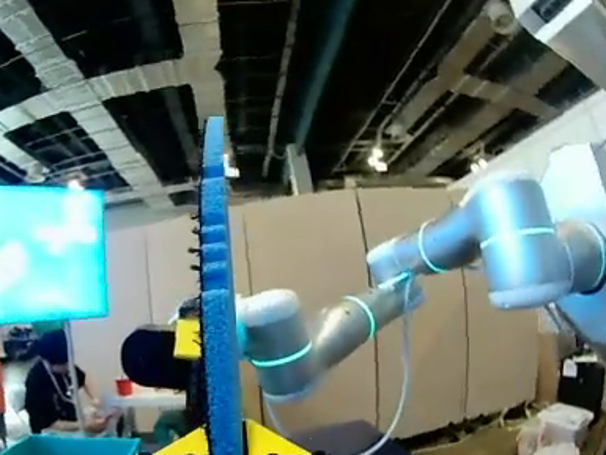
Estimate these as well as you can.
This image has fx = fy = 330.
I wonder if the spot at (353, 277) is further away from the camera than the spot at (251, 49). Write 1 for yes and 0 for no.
0
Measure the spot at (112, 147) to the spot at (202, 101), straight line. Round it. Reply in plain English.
About 2.1 meters.
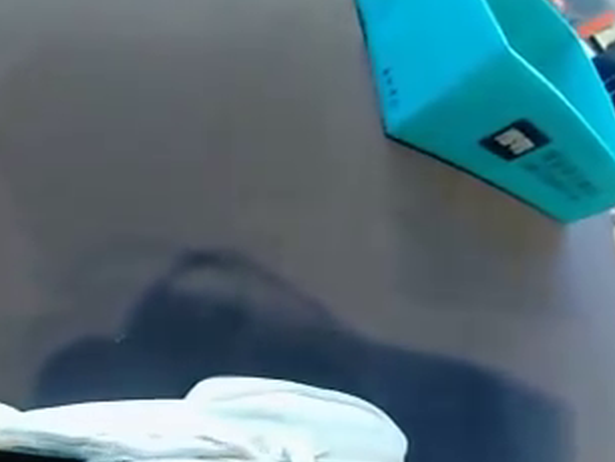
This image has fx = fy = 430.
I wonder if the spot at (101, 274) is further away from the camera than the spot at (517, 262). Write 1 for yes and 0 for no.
0
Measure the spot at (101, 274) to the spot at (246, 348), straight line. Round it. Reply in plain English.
About 0.1 meters.
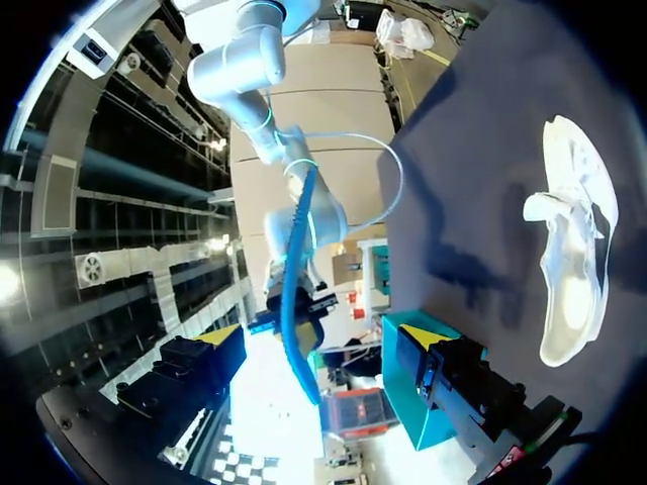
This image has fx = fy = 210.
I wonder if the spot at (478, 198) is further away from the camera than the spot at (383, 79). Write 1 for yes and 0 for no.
0
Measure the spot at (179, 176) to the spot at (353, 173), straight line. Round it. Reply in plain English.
About 5.2 meters.
